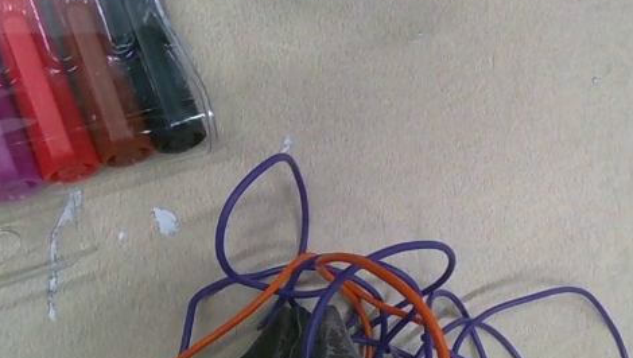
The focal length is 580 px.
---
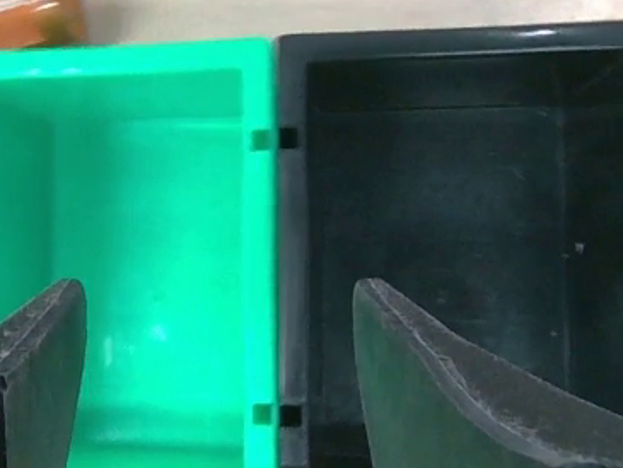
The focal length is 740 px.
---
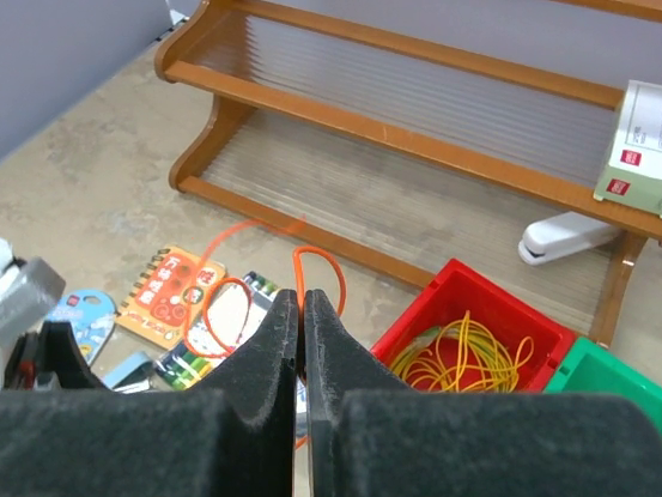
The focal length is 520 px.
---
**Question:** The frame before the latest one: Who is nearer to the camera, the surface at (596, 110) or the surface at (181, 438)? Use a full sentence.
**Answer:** Between the surface at (596, 110) and the surface at (181, 438), the one that comes first in depth is the surface at (596, 110).

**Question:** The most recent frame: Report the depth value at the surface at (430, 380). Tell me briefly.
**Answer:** The surface at (430, 380) is at a depth of 47.9 cm.

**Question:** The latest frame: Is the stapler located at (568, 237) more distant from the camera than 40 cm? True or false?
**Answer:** True

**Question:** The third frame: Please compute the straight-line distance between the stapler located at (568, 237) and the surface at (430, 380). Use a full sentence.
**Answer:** The 3D distance between the stapler located at (568, 237) and the surface at (430, 380) comes to 19.0 cm.

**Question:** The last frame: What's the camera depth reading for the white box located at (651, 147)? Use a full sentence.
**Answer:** From where the picture was taken, the white box located at (651, 147) is about 38.2 cm away.

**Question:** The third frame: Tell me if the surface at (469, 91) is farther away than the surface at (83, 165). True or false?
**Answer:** False

